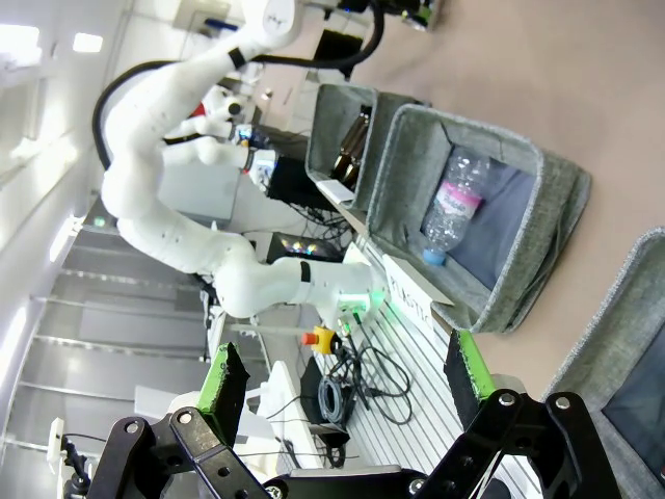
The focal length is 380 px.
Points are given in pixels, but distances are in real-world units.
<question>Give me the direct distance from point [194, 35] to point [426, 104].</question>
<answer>approx. 5339mm</answer>
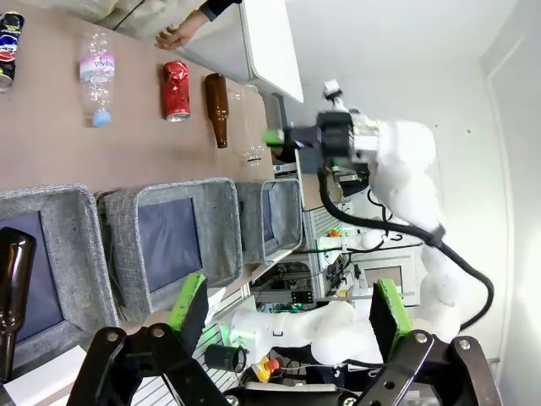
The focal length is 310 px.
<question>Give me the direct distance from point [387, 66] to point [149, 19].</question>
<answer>approx. 3057mm</answer>
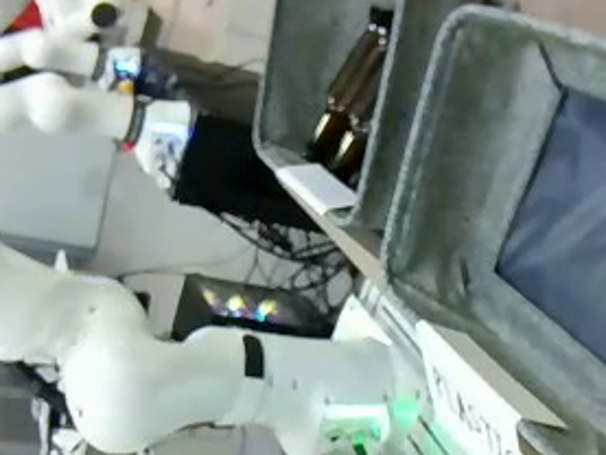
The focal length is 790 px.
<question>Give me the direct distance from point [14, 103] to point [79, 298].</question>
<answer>approx. 1096mm</answer>
